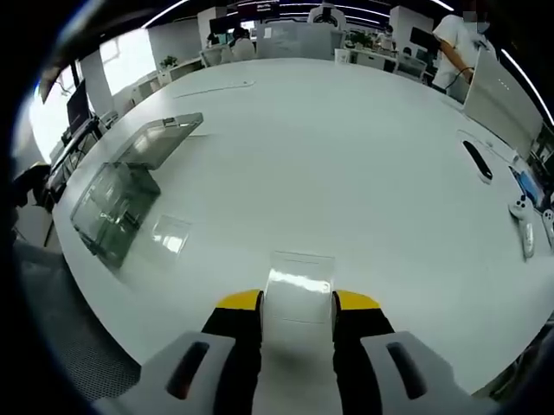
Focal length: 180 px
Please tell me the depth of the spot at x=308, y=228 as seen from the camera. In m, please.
~0.154 m
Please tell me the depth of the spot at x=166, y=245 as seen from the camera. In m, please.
~0.146 m
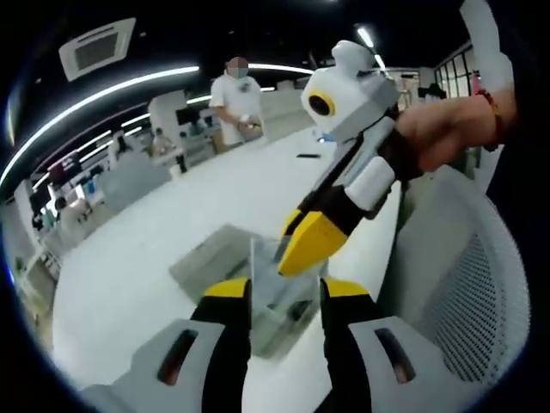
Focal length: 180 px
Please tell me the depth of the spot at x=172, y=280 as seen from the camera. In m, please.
~0.304 m
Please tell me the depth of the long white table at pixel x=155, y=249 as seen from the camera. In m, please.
~0.403 m
